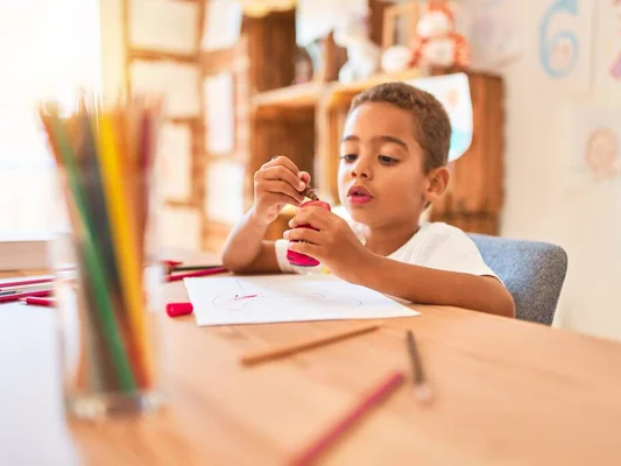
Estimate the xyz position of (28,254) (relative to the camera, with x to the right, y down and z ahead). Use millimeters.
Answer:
(-524, 40, 1101)

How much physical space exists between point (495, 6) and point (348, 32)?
53cm

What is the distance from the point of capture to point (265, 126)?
2.93 m

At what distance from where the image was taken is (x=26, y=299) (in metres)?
0.74

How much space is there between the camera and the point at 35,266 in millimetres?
1100

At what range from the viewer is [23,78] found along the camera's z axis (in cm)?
421

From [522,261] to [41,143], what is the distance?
2.71 ft

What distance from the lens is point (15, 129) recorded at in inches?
164

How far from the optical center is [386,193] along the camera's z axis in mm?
1121

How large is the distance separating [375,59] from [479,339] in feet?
5.86

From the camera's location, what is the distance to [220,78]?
10.5 ft

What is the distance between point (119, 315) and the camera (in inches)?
14.3

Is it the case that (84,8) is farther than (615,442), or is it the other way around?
(84,8)

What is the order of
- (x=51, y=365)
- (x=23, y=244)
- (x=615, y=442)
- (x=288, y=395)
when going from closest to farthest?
(x=615, y=442), (x=288, y=395), (x=51, y=365), (x=23, y=244)

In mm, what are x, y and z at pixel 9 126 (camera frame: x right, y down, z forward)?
(-2106, -747, 4155)

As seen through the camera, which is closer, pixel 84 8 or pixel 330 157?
pixel 330 157

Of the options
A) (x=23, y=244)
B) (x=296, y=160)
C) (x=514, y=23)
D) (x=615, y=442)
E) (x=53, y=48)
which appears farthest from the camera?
(x=53, y=48)

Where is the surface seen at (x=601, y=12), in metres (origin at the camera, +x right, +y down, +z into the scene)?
(0.89, -0.68, 1.78)

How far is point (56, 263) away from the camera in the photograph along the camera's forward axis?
0.39 metres

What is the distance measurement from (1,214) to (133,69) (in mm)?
2008

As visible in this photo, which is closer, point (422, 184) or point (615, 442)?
point (615, 442)

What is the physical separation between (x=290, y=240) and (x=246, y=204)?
219 centimetres

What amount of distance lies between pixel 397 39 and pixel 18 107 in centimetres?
304
